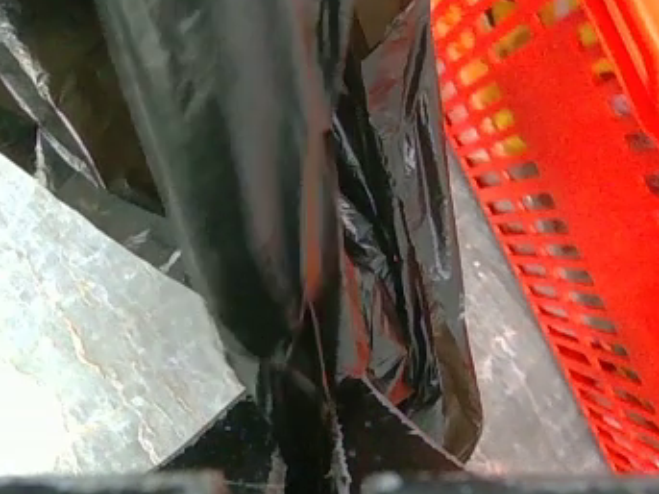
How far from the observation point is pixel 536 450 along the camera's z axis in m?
0.50

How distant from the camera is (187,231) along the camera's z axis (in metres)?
0.09

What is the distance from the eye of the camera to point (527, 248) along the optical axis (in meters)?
0.45

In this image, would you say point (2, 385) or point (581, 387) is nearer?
point (2, 385)

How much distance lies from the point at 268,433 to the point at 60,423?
1.208 ft

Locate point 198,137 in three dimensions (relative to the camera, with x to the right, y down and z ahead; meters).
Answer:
(-0.014, -0.012, 0.081)

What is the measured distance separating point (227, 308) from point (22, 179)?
36.6cm

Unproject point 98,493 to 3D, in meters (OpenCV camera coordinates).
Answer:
(-0.010, 0.011, 0.034)

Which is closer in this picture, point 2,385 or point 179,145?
point 179,145

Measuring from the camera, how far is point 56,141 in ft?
0.48

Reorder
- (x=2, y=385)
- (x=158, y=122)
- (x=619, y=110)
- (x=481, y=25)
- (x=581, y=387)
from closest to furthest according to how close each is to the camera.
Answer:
(x=158, y=122), (x=619, y=110), (x=481, y=25), (x=2, y=385), (x=581, y=387)

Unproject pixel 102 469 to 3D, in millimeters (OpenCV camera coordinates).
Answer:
(-130, 128, 427)

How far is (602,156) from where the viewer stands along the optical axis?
32.0 centimetres

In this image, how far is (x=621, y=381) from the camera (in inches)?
16.19

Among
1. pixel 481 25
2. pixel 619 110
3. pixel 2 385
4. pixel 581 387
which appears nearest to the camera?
pixel 619 110

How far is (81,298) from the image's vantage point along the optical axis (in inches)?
16.80

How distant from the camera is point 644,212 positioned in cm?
31.2

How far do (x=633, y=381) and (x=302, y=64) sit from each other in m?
0.37

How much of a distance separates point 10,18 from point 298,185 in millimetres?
80

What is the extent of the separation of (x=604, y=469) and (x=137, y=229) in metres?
0.45

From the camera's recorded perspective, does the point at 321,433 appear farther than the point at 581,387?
No

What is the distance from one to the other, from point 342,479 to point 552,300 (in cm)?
39.4

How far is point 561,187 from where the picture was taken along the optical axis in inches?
14.49
